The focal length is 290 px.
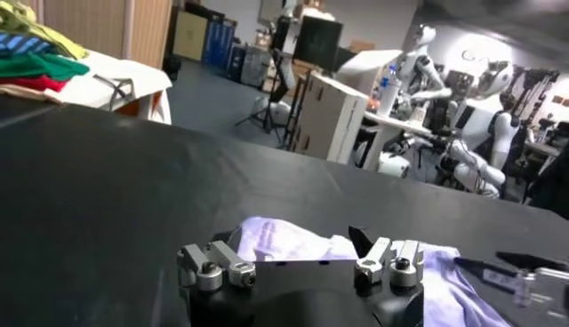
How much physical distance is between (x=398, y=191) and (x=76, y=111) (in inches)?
24.82

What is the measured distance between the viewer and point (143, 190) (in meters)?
0.362

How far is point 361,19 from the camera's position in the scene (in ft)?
19.575

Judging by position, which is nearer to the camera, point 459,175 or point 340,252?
point 340,252

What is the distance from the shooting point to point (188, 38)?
6.792 meters

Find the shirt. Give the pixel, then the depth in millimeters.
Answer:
[293, 251], 280 millimeters

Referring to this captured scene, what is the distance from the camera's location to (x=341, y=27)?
2.046 meters

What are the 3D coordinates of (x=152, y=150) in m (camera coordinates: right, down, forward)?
(-0.211, -0.022, 0.464)

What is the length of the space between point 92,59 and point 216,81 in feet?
16.063

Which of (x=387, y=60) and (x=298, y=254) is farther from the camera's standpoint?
(x=387, y=60)

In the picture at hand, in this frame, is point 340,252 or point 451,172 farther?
point 451,172

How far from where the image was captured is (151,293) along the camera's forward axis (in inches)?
9.29

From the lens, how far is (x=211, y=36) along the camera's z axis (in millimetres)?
6648

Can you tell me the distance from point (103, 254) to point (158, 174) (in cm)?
16.3

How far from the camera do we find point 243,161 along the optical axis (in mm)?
522

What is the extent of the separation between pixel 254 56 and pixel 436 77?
13.480 feet

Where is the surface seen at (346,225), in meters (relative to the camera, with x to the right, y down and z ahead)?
(0.088, 0.087, 0.420)

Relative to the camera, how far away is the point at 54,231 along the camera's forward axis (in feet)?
0.873
